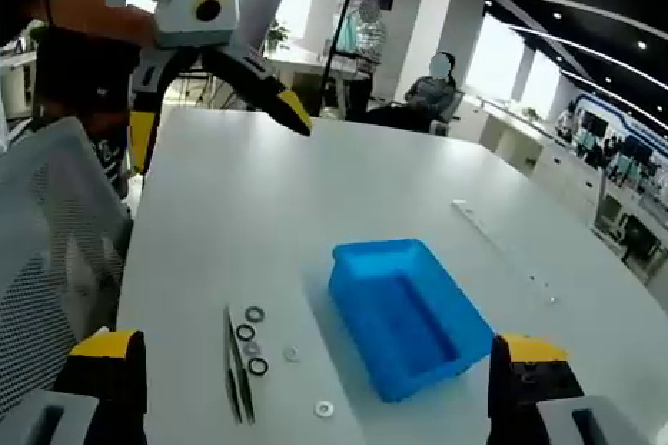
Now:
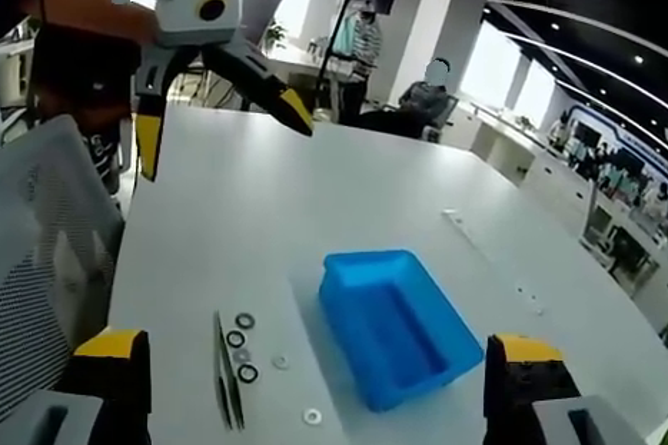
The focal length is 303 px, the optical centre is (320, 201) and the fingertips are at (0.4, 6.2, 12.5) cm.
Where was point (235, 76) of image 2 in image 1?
[233, 77]
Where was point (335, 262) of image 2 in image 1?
[344, 253]
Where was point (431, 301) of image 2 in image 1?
[443, 290]
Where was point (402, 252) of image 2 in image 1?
[413, 242]
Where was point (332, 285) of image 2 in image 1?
[342, 277]
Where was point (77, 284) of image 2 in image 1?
[89, 289]
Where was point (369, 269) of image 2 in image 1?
[380, 260]
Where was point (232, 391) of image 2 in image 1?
[242, 384]
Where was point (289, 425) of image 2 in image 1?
[300, 418]
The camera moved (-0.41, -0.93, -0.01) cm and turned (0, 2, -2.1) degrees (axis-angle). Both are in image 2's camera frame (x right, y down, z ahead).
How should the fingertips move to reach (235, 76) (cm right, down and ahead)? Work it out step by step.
Match in image 1: (233, 77)
Lens distortion: too large to triangulate
Depth ≈ 25.5 cm
Right of the camera ≈ -7.9 cm
Down from the camera ≈ -11.5 cm
From the fingertips = (right, down, depth) − fingertips = (-7.9, -11.5, 25.5) − (0.4, 6.2, 12.5) = (-8.3, -17.7, 13.0) cm
Between the fingers? no
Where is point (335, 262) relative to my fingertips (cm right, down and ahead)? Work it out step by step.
Match in image 1: (344, 253)
Lens distortion: small
Corrected for the turn = (344, 253) rotated by (0, -2, 2.1) degrees = (331, 254)
Shift in y = 254 − 262 = -8 px, too small to triangulate
Depth ≈ 31.2 cm
Right of the camera = (x − centre x) × depth ÷ focal length = (335 − 320) × 31.2 ÷ 303 = 1.5 cm
Down from the camera = (y − centre y) × depth ÷ focal length = (262 − 201) × 31.2 ÷ 303 = 6.3 cm
From the fingertips = (right, down, depth) − fingertips = (1.5, 6.3, 31.2) − (0.4, 6.2, 12.5) = (1.1, 0.1, 18.7) cm
Between the fingers? no
